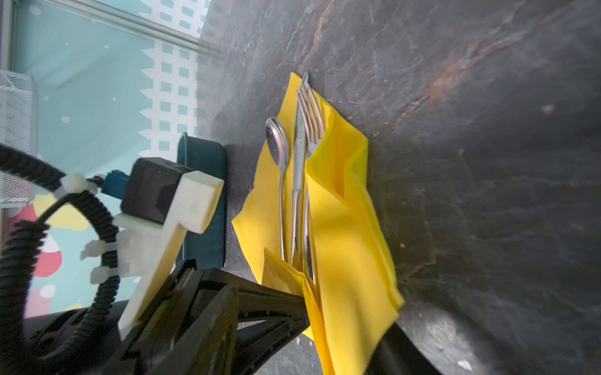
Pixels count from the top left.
Along the image's vertical axis, the knife seen at (299, 124) is displaced from the napkin seen at (355, 302) in this direction: up.
Toward the napkin seen at (355, 302), the fork seen at (310, 107) must move in the image in this vertical direction: down.
to line up with the gripper, the napkin seen at (355, 302) should go in the frame to the left.
Along the camera's depth axis, the napkin seen at (355, 302) relative to the knife seen at (299, 124) is closer.
The sideways direction that takes the gripper toward the spoon seen at (278, 145) is left.
Best lateral move for the gripper to clear the fork seen at (310, 107): left.
